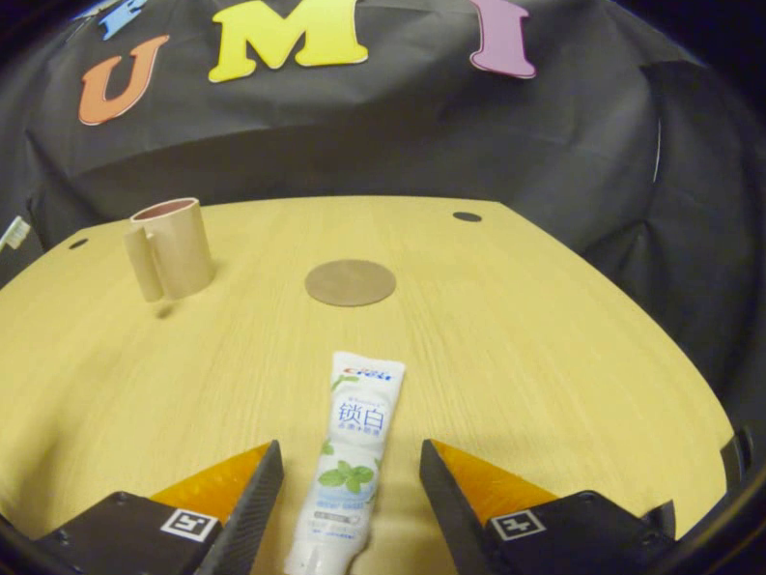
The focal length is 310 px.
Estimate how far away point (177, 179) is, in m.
0.609
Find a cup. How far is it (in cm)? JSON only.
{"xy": [173, 247], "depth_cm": 23.9}
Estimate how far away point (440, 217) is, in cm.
48.4
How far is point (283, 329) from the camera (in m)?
0.234
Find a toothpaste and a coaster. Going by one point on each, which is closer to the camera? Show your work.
Toothpaste: pixel (351, 463), depth ~ 11.1 cm
Coaster: pixel (351, 282), depth ~ 29.3 cm
Compare the depths: 11.1 < 29.3
Answer: toothpaste
